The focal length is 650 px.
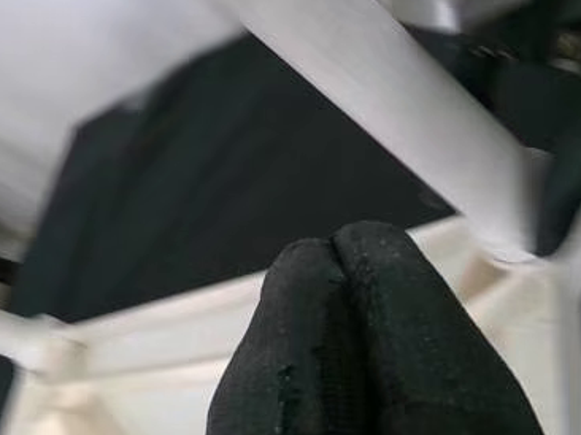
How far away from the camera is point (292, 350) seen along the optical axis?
67 mm

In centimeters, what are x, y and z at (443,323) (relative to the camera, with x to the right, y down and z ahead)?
(1.7, 1.1, 7.0)

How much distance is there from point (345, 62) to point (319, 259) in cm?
13.7

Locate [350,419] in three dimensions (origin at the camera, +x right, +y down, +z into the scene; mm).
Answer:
(6, 19, 62)

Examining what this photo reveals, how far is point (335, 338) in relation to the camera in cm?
7.0

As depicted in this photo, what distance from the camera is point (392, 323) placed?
0.07 metres

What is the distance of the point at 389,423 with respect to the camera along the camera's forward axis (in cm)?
6.2

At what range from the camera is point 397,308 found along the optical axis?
72 mm

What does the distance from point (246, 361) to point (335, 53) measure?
0.15m

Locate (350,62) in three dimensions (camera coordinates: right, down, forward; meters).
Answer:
(0.020, -0.050, 0.208)

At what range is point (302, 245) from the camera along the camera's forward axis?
3.40 inches

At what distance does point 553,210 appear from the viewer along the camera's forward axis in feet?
0.87

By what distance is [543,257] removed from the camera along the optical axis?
0.28m

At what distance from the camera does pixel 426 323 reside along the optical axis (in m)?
0.07

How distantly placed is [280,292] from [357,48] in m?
0.15
